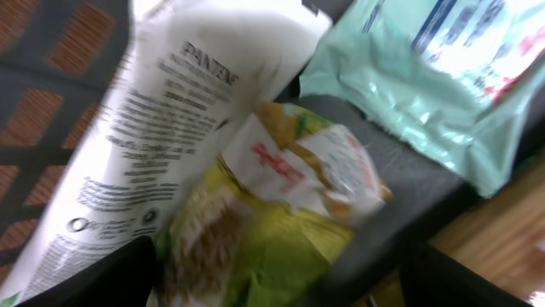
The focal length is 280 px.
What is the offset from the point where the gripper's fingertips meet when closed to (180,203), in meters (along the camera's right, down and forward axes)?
(-0.037, -0.013, 0.019)

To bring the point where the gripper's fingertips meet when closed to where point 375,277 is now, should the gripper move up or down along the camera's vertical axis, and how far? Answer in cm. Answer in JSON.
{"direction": "down", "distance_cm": 2.2}

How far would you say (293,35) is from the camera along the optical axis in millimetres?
102

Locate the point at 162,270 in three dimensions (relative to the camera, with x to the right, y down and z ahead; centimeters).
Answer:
(-4.0, 4.2, 9.8)

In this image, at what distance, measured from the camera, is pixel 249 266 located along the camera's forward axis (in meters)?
0.089

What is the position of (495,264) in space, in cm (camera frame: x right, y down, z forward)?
(7.4, 3.7, 9.1)

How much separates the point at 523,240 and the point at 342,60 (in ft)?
0.283

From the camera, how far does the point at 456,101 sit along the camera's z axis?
9.2 cm

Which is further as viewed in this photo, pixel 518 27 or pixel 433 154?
pixel 433 154

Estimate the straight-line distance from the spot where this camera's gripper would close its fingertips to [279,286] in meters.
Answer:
0.011

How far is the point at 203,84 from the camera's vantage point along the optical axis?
0.091 metres

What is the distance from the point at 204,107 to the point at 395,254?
0.101 m

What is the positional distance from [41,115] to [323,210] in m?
0.110

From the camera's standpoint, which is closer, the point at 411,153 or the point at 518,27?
the point at 518,27

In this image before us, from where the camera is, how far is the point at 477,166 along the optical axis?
0.310ft

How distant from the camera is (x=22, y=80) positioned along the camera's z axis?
0.092 meters

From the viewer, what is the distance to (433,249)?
8.0 cm

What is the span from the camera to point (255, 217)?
0.299 feet

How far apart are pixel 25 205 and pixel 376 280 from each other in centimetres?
16.3

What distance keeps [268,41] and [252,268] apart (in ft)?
0.253

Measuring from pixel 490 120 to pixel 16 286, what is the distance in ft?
0.582

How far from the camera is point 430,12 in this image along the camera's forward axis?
89 millimetres

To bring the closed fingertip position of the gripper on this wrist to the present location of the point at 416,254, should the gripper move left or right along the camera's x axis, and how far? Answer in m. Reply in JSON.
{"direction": "right", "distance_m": 0.045}

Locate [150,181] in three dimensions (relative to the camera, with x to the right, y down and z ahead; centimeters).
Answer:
(-4.3, 1.0, 9.7)

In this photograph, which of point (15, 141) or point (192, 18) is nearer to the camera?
point (192, 18)
